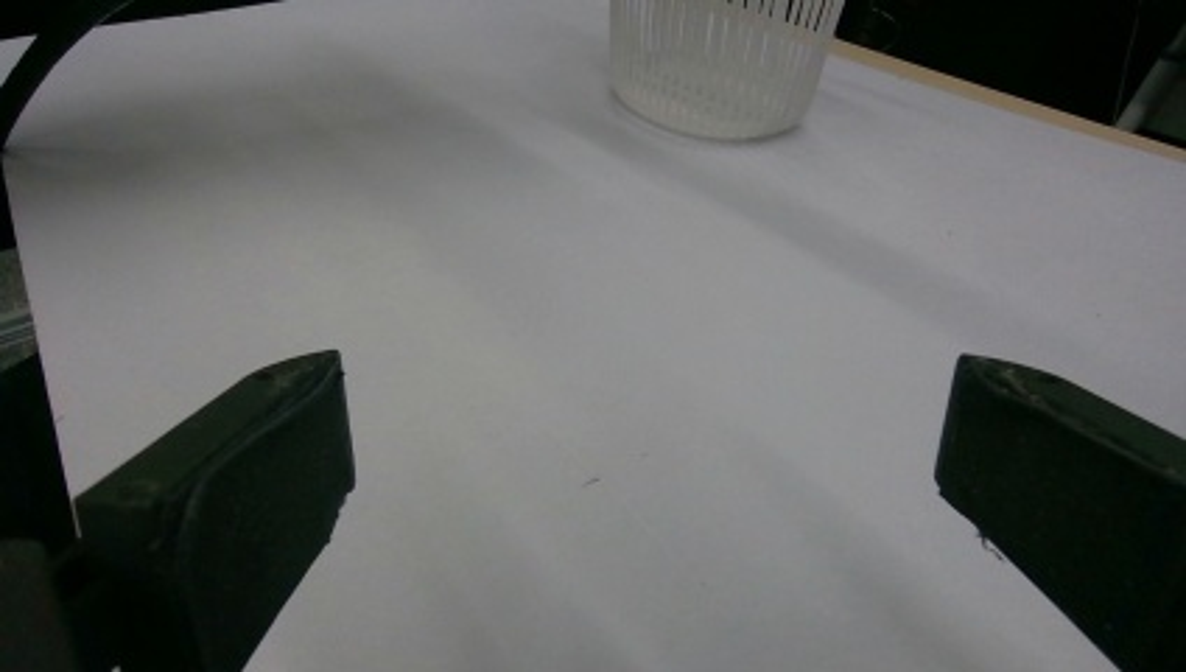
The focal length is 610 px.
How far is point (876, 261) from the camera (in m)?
0.26
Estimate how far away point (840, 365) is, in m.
0.22
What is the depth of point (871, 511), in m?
0.17
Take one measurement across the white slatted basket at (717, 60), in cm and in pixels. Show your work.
Real span ~ 11.7 cm
Edge pixels: (613, 70), (820, 70)
Span in the image = 820 - 613 = 207 px
